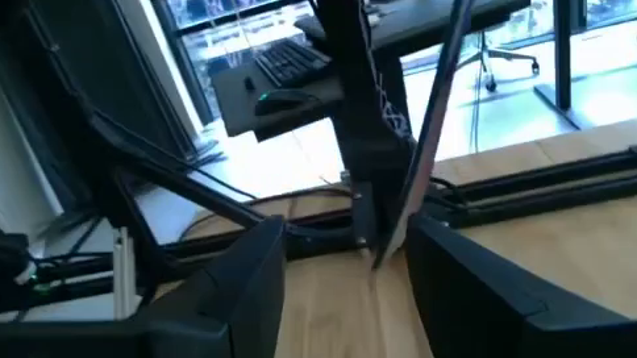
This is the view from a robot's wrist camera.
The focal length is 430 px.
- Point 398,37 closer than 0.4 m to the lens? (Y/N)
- N
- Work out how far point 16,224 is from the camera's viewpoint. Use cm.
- 269.6 cm
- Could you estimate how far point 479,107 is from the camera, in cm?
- 291.9 cm
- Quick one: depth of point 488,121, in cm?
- 270.5 cm
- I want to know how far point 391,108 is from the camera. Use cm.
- 50.4 cm
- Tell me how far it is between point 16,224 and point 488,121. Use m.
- 3.080 m
